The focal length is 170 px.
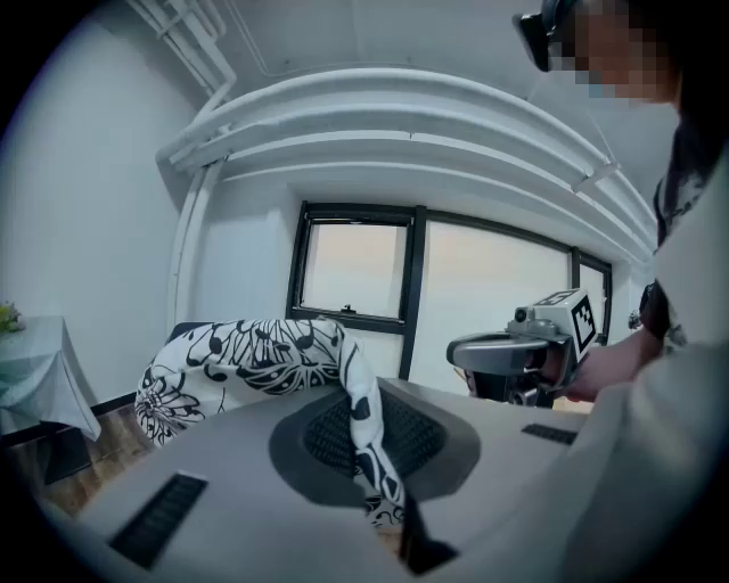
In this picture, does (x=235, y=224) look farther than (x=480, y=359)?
Yes

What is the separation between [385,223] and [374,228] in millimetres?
107

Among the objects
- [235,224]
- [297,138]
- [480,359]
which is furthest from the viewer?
[235,224]

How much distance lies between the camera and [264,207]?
1.022 metres

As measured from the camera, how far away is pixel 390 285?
4.167 feet

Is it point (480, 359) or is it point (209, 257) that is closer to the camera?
point (480, 359)

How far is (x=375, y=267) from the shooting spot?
4.203 ft

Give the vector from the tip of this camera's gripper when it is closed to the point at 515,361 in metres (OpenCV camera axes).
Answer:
(0.136, 0.014, 0.018)

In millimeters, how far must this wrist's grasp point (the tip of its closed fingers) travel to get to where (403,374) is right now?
1167

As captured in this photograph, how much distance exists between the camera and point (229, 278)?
3.416ft

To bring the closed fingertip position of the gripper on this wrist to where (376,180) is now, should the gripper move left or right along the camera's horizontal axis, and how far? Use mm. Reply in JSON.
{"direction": "right", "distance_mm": 58}

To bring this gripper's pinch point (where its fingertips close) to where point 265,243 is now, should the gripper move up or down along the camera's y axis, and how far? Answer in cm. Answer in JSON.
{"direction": "up", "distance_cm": 37.4}

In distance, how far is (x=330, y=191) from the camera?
3.646 feet

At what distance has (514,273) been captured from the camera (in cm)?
113.2

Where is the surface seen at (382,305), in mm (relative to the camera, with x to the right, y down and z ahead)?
(123, 101, 1275)

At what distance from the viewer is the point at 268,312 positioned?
1.019m

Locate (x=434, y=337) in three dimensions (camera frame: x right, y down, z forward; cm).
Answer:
(50.1, 33.1, 118.2)

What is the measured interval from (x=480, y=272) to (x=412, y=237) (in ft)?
1.915

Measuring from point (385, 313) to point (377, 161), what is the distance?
1.056m

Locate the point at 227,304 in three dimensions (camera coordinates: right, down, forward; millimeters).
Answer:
(-991, 89, 1039)

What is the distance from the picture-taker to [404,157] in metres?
0.925

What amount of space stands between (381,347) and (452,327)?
1.806 ft

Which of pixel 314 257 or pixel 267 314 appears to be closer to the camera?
pixel 267 314

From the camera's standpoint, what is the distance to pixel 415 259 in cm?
113.8

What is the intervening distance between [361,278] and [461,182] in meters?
0.953

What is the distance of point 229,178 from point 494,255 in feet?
7.484

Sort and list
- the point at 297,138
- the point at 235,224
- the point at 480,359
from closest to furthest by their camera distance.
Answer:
the point at 480,359 → the point at 297,138 → the point at 235,224
